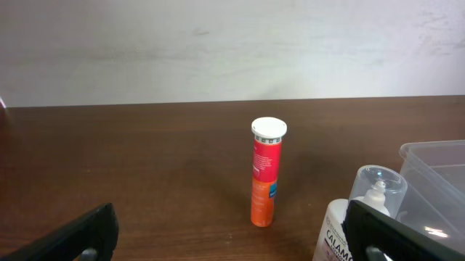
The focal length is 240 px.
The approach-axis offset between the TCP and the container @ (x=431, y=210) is 11 centimetres.
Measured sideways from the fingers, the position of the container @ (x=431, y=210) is 20 centimetres to the right.
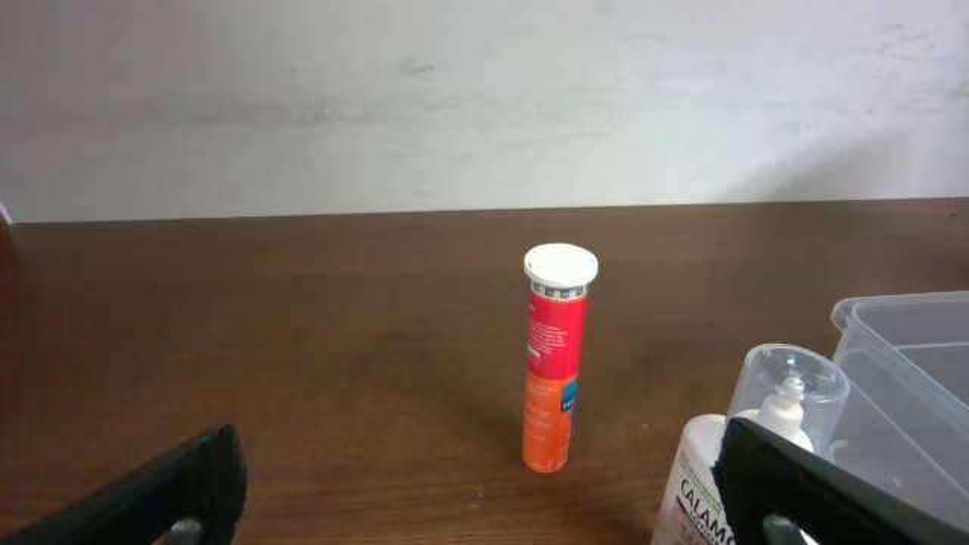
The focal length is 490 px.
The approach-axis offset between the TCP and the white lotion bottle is 6 centimetres.
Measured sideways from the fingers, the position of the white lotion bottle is 11 centimetres to the right.
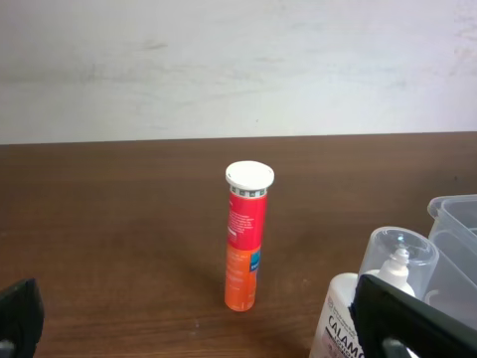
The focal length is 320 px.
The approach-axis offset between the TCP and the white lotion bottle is 6 centimetres.
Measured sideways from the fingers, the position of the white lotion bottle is 11 centimetres to the right.
